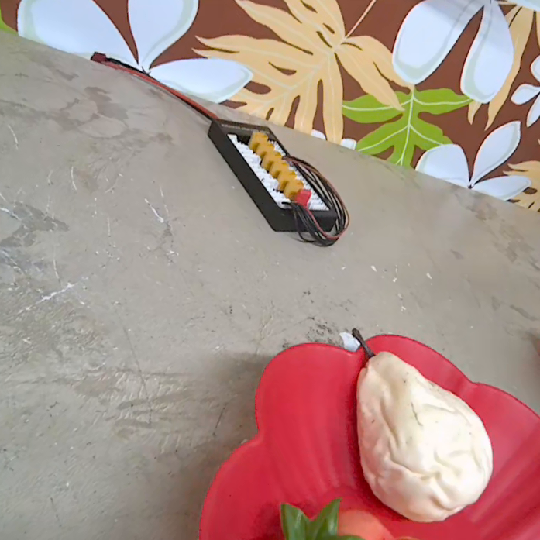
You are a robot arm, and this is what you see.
Q1. What's the range from the camera to the beige plastic pear?
(A) 177 mm (B) 260 mm
A1. B

Q2. Give me the width of the beige plastic pear, please.
(A) 641 mm (B) 312 mm (C) 152 mm (D) 74 mm
A2. D

